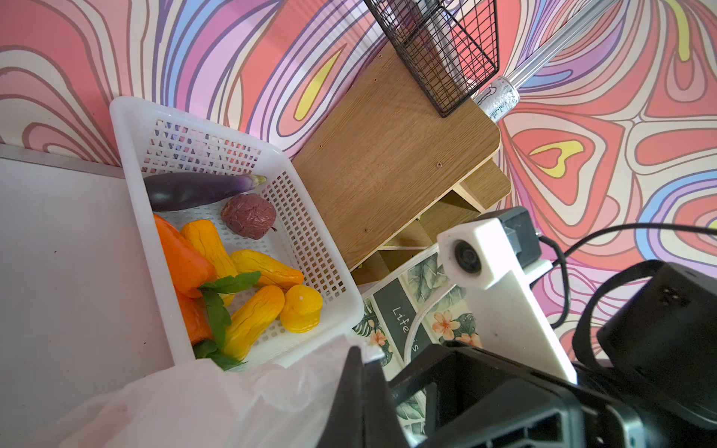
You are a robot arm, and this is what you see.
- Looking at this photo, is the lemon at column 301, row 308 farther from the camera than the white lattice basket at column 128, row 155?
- Yes
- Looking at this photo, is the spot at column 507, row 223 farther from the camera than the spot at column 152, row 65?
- No
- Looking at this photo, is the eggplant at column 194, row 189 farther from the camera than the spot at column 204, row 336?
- Yes
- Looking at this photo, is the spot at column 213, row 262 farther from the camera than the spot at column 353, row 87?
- No
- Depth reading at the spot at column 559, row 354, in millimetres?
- 124 mm
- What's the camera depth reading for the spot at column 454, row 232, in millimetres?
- 143 mm
